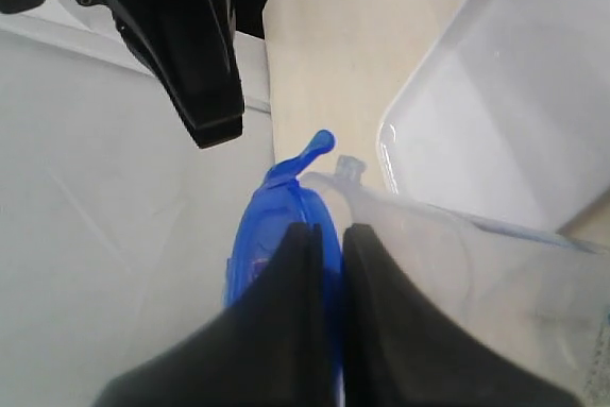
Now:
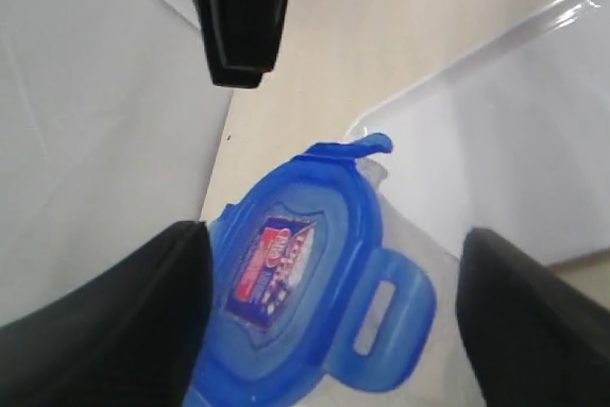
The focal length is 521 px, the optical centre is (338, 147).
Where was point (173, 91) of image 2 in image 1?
[220, 159]
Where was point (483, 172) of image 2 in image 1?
[511, 122]
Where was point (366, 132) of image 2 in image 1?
[394, 127]
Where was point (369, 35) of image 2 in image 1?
[367, 34]
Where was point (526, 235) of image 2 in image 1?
[574, 168]
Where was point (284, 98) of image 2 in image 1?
[316, 125]
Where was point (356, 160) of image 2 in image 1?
moved
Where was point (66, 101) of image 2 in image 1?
[129, 206]
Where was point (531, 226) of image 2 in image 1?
[576, 157]
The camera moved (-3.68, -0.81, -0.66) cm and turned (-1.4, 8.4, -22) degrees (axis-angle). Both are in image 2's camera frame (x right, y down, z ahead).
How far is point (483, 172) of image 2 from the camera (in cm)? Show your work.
Same point in image 1: (511, 122)
Lens distortion: small
Without the rotation = (511, 122) rotated by (1.4, -8.4, 22) degrees = (431, 161)
Parallax in x = 431 - 483 = -52 px
Pixels from centre = 431 - 338 = 93 px
Depth = (focal length · move right - pixels from centre · move ahead) / parallax = (521 · (-3.68) - 93 · (-0.66)) / (-52) = (-1917.28 - (-61.38)) / (-52) = -1855.9 / (-52) = 35.7 cm
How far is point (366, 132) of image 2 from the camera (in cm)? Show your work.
Same point in image 1: (394, 127)
Lens distortion: small
Without the rotation = (394, 127) rotated by (1.4, -8.4, 22) degrees = (325, 123)
Parallax in x = 325 - 366 = -41 px
Pixels from centre = 325 - 338 = -13 px
Depth = (focal length · move right - pixels from centre · move ahead) / parallax = (521 · (-3.68) - (-13) · (-0.66)) / (-41) = (-1917.28 - 8.58) / (-41) = -1925.86 / (-41) = 47.0 cm
